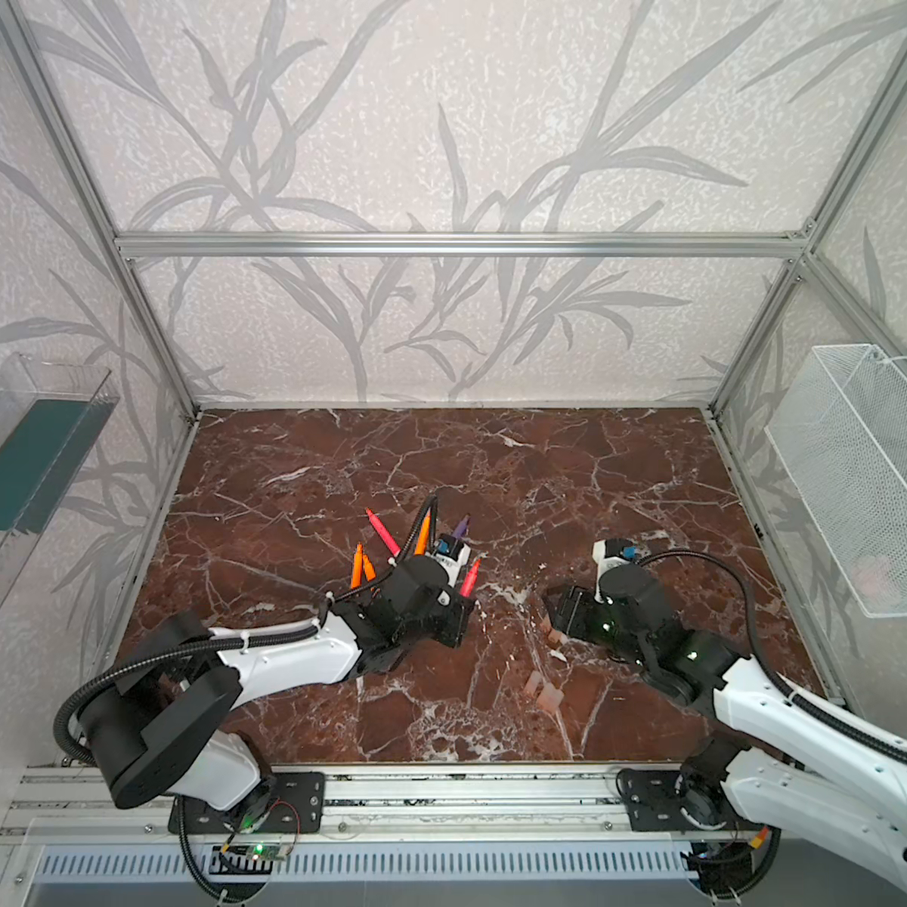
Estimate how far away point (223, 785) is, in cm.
59.9
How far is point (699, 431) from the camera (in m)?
1.211
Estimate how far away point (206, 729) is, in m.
0.451
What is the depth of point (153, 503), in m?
1.132
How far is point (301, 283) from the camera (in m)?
1.047
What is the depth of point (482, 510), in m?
1.069
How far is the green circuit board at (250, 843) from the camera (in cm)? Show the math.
True span ≈ 8.5 cm
Edges: (216, 843), (284, 843)
Apparent span = 284 - 216 = 68 px
Focal length ≈ 560 px
Depth = focal length * true span / apparent span = 560 * 8.5 / 68 = 70.0 cm
